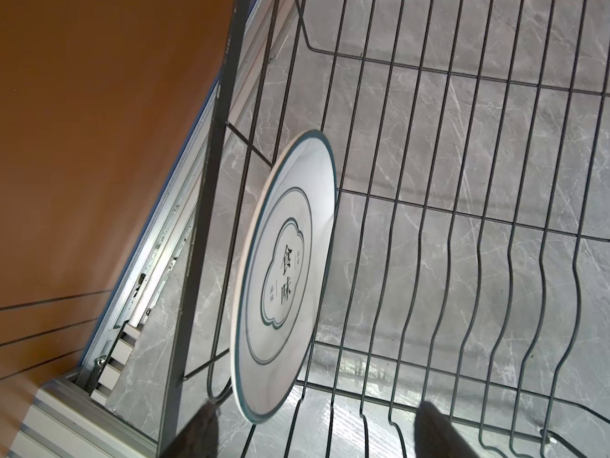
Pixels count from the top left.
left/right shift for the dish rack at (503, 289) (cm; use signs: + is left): -18
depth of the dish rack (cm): 29
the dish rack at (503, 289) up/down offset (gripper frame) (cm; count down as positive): 8
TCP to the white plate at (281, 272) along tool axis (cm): 12
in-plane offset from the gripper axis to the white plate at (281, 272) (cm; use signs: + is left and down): 2, 2
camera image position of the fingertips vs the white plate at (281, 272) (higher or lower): lower
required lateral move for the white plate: left
